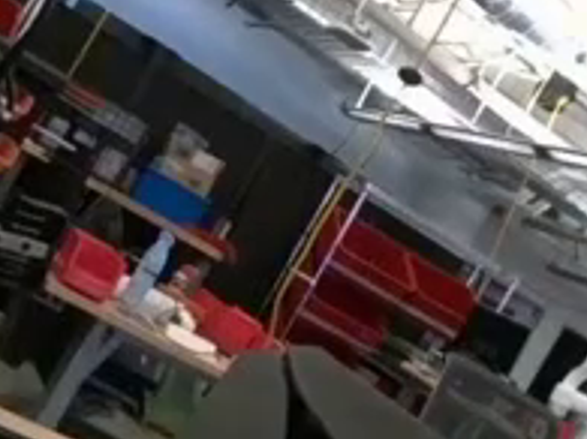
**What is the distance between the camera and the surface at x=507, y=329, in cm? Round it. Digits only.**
527

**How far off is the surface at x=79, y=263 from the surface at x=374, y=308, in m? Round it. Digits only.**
2.19

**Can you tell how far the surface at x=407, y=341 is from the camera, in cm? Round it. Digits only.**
445

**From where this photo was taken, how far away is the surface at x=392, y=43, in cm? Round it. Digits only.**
501

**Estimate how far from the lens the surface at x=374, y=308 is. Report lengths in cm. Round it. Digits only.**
439

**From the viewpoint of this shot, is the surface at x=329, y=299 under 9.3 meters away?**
Yes

